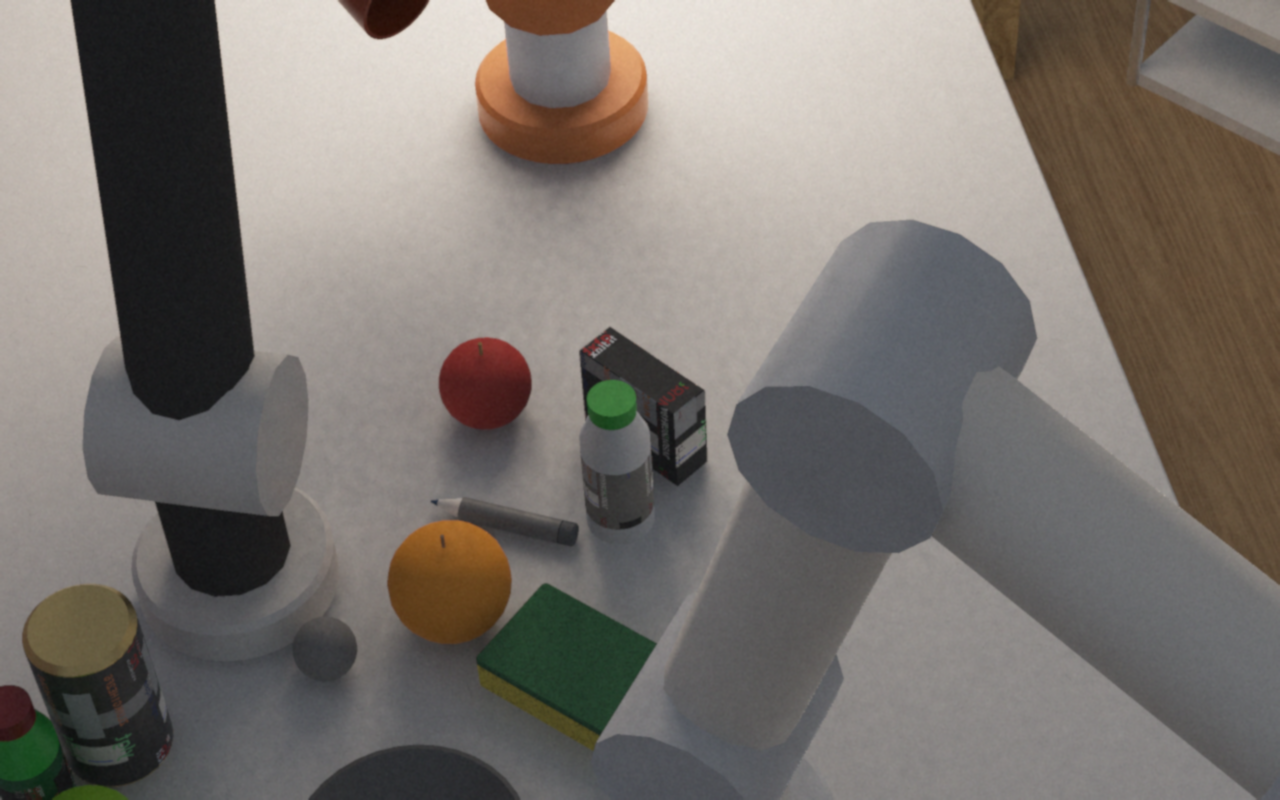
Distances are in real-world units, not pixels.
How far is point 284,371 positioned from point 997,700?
47.2 cm

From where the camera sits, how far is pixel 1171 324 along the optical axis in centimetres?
253.2

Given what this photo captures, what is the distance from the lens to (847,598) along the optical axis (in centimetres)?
117.5

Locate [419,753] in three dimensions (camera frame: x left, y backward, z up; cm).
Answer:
(13.1, -147.7, -20.9)

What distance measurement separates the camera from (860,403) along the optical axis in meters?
1.019

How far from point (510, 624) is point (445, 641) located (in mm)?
41

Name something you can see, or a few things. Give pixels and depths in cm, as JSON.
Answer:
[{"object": "can", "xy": [98, 684], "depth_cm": 141.7}, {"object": "box", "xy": [655, 401], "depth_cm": 158.7}]

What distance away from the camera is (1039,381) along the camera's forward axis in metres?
1.681

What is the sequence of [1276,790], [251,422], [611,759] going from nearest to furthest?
[1276,790]
[611,759]
[251,422]

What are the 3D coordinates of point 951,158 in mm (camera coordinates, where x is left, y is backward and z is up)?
(-229, -1830, 177)

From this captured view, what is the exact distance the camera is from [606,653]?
151.1cm

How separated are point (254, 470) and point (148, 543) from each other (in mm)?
179

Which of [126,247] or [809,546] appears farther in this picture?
[126,247]

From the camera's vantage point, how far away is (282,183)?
1843 mm

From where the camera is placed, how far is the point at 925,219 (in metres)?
1.789

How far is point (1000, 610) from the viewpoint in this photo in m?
1.555

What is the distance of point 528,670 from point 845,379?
529mm

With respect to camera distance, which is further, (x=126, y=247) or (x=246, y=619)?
(x=246, y=619)
